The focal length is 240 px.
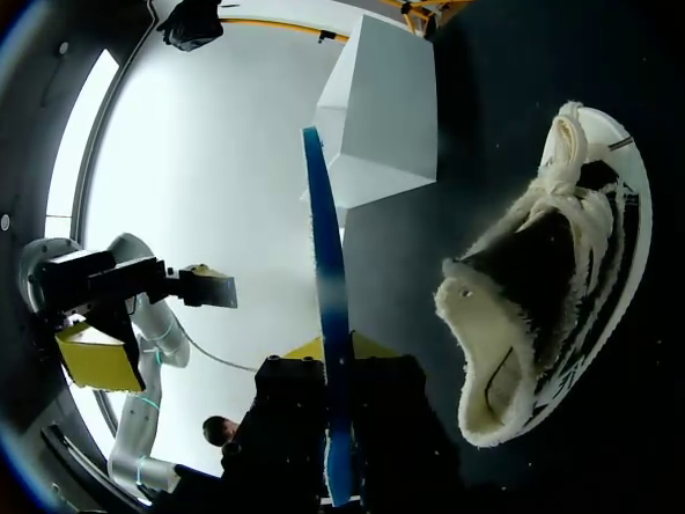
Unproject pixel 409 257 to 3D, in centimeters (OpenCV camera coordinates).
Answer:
(10.1, 0.1, 36.3)

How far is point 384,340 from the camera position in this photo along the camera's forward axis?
400mm

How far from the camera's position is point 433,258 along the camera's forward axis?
30.6 cm

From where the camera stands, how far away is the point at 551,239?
8.4 centimetres

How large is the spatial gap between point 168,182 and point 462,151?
5.176ft

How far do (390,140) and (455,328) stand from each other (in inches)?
9.49

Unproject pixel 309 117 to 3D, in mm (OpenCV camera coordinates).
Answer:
(-214, -896, 1382)

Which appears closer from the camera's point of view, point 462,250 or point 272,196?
point 462,250

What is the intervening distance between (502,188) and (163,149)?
5.654ft

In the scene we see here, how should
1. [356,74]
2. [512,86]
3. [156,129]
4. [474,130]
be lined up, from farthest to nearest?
[156,129] > [356,74] > [474,130] > [512,86]

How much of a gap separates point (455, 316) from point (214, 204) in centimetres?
147.2

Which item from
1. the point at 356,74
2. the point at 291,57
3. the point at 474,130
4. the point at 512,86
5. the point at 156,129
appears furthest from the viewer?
the point at 291,57

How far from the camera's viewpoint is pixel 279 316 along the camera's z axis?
58.95 inches

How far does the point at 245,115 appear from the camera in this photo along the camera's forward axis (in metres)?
1.27

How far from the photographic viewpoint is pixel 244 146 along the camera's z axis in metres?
1.30

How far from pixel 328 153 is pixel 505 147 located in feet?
1.62

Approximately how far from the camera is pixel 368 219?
1.735 feet

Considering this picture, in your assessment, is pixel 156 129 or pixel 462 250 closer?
pixel 462 250

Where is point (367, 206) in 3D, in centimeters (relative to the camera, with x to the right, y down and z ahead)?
(5.6, -11.3, 54.1)

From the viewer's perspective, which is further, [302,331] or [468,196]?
[302,331]

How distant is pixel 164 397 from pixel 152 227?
118.3cm

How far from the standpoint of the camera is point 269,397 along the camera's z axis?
0.230 feet

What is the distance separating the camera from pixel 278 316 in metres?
1.50
